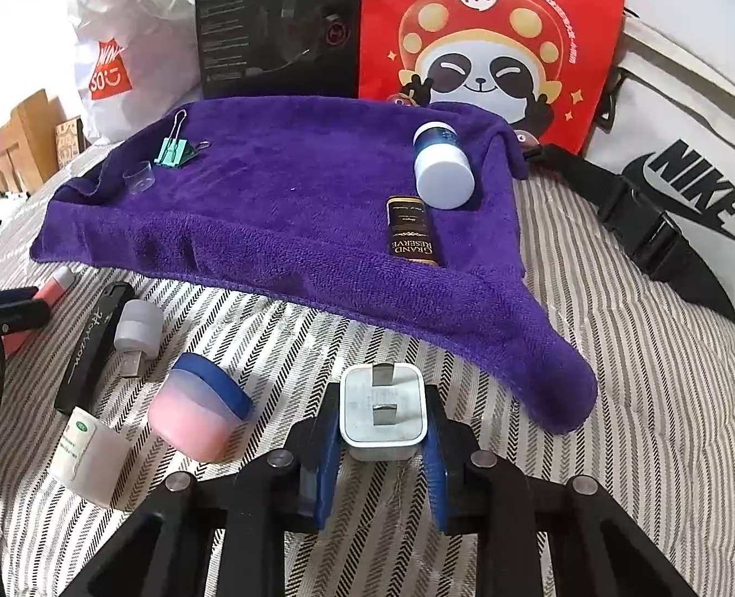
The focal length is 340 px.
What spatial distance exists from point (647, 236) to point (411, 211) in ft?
0.579

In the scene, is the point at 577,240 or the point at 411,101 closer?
the point at 577,240

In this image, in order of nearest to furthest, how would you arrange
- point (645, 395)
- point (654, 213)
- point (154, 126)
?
point (645, 395) → point (654, 213) → point (154, 126)

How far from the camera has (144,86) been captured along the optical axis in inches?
11.06

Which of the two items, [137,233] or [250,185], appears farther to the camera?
[250,185]

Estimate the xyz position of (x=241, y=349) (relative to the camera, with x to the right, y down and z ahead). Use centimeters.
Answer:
(-5.6, 2.2, 14.0)

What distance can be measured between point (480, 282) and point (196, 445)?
117 mm

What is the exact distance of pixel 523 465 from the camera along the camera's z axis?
0.350 ft

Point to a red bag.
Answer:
(490,24)

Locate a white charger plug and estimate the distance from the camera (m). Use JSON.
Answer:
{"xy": [383, 411], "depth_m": 0.093}

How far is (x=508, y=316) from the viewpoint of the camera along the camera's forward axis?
0.373 ft

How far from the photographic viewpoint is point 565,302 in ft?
0.537

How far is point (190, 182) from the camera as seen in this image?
0.230 meters

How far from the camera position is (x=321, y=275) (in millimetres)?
129

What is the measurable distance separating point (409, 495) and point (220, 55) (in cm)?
44.5

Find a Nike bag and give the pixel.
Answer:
(704, 194)

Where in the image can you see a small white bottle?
(84, 457)

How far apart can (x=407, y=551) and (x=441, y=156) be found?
0.199 metres

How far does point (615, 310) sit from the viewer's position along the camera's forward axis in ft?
0.530

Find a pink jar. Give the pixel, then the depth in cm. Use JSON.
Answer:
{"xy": [194, 414], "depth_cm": 10.2}

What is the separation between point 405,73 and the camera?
10.10 inches

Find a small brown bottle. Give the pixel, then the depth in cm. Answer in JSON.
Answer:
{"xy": [412, 232], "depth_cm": 17.2}

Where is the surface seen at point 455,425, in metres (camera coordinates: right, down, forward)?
(0.024, 0.036, 0.087)
